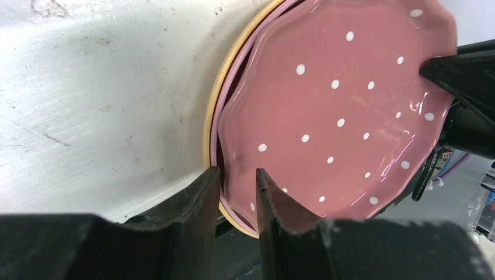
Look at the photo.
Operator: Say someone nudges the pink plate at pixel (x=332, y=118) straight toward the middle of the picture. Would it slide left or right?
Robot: Left.
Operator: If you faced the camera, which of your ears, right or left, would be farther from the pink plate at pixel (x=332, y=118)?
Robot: Right.
